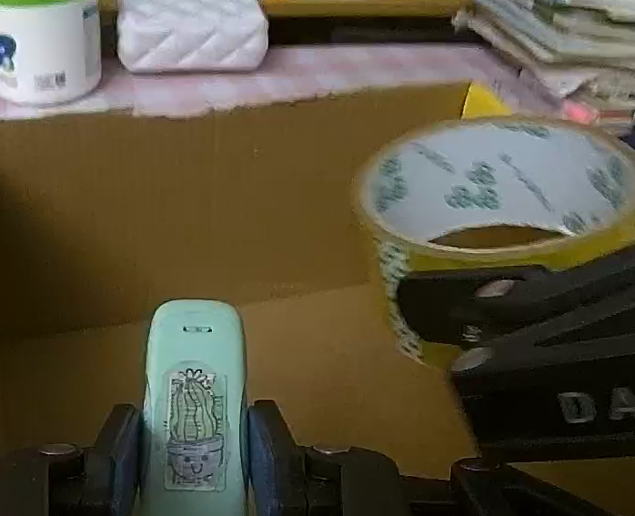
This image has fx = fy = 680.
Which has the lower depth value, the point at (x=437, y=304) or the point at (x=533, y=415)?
point at (x=533, y=415)
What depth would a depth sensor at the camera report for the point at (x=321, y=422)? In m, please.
0.301
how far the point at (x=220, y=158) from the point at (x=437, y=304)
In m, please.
0.157
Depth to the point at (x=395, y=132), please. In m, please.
0.318
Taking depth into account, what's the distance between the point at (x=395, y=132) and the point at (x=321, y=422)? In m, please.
0.138
